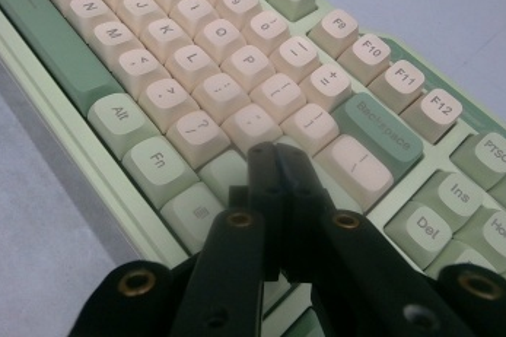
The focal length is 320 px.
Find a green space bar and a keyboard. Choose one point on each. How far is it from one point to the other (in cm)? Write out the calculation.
Green space bar: pixel (80, 75), depth ≈ 11.8 cm
Keyboard: pixel (169, 75), depth ≈ 12.9 cm
Offset across the image ≈ 3.1 cm
Depth offset = 12.9 − 11.8 = 1.1 cm
Total distance = √(offset across the image² + depth offset²) = √(3.1² + 1.1²) = 3.3 cm
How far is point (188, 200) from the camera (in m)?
0.10
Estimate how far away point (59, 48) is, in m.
0.12
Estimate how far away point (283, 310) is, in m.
0.09
